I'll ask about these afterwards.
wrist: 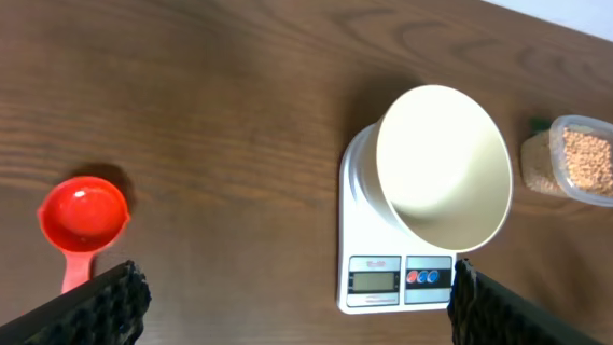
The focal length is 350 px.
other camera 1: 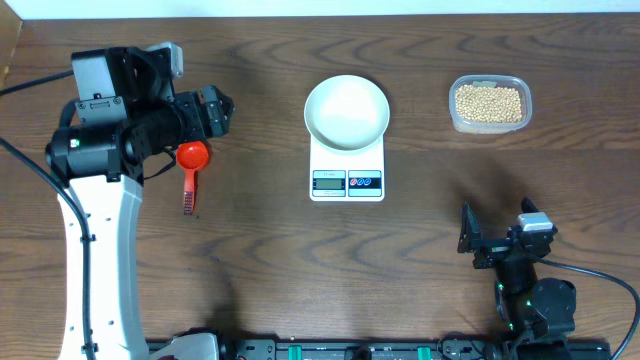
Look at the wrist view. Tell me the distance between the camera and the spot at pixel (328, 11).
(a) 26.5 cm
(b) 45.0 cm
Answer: b
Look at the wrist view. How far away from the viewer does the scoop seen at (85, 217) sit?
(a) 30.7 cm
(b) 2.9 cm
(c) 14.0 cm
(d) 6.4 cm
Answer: a
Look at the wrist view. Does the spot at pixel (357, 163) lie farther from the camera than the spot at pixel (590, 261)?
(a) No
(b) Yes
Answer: a
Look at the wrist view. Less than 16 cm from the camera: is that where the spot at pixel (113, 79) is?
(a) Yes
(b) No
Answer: b
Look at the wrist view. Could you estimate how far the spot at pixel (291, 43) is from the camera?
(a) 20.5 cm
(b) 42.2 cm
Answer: b
